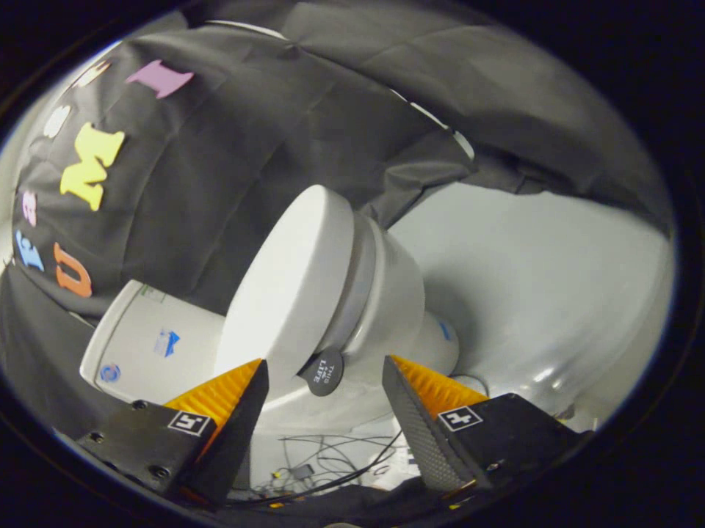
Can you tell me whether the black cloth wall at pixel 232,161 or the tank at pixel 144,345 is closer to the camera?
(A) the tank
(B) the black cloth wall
A

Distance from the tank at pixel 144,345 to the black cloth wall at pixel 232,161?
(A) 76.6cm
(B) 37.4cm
A

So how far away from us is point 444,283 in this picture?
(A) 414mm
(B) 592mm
B

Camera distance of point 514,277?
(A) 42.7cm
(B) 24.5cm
A

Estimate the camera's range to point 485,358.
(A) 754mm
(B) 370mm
B

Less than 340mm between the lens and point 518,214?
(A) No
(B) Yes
A

